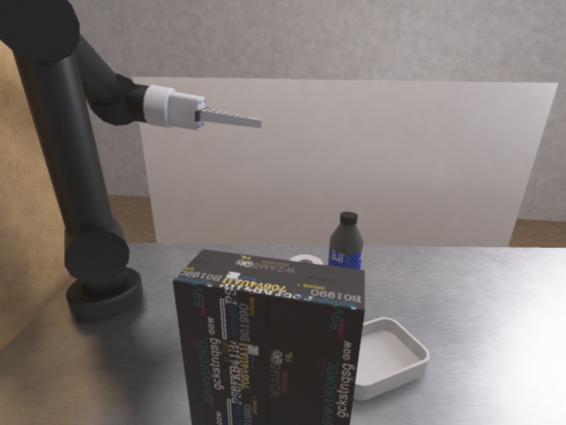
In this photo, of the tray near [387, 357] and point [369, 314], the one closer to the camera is the tray near [387, 357].
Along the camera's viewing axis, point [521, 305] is 58.3 cm out.
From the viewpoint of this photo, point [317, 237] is 108.5 cm away.
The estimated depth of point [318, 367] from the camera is 27.4 cm.
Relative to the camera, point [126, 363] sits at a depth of 45.2 cm.
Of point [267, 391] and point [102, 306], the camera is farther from point [102, 306].
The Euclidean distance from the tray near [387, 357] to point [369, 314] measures 9.6 cm.
